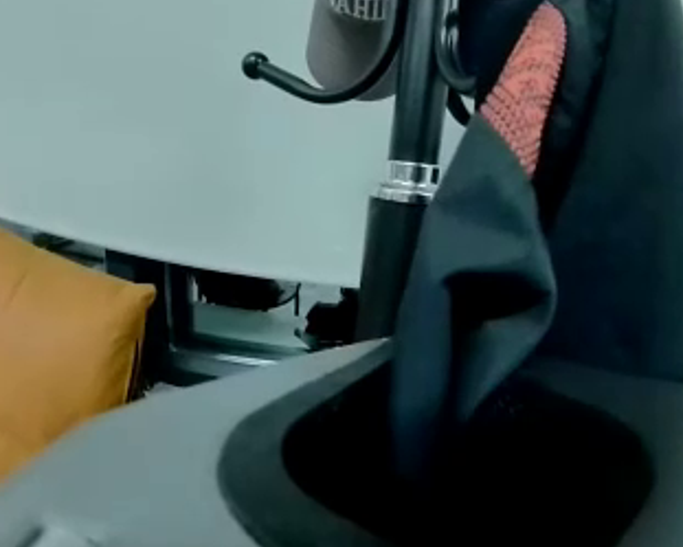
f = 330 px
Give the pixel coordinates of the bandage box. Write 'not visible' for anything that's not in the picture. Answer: not visible
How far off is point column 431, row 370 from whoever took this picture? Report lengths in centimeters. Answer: The camera is 6.9 centimeters from point column 431, row 370.
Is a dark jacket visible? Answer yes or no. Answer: yes
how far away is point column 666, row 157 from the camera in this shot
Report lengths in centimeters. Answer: That's 5.0 centimeters.
